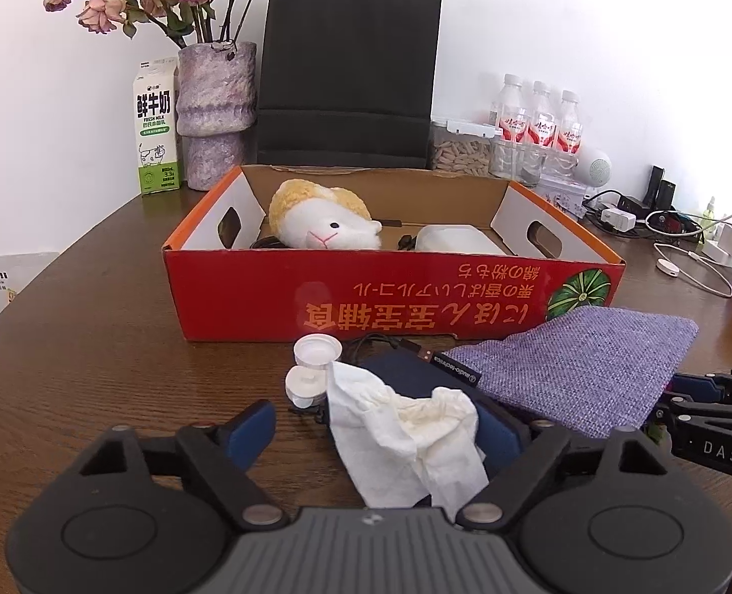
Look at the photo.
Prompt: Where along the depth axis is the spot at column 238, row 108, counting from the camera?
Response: The spot at column 238, row 108 sits about 49.5 cm away.

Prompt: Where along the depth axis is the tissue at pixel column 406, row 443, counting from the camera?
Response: The tissue at pixel column 406, row 443 sits about 11.6 cm away.

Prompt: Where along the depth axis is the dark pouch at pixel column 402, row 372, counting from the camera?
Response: The dark pouch at pixel column 402, row 372 sits about 19.5 cm away.

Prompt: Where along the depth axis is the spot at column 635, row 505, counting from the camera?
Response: The spot at column 635, row 505 sits about 4.9 cm away.

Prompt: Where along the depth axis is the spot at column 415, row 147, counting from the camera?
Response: The spot at column 415, row 147 sits about 52.7 cm away.

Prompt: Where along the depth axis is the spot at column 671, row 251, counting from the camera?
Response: The spot at column 671, row 251 sits about 52.3 cm away.

